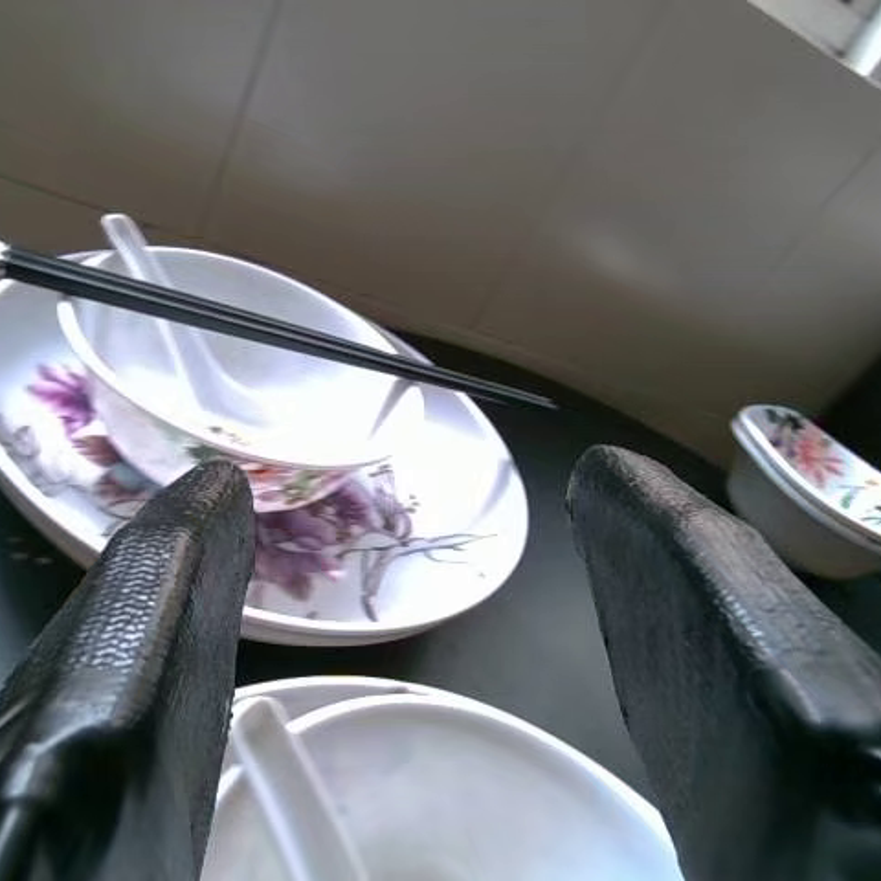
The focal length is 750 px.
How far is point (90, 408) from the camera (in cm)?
28.2
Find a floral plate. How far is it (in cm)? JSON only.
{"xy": [369, 564], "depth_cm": 27.6}
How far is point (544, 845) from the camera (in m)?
0.175
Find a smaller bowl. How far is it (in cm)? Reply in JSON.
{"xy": [340, 421], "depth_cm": 30.4}
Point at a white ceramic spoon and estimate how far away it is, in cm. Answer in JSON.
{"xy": [311, 839], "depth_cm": 15.0}
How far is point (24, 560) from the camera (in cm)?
23.3
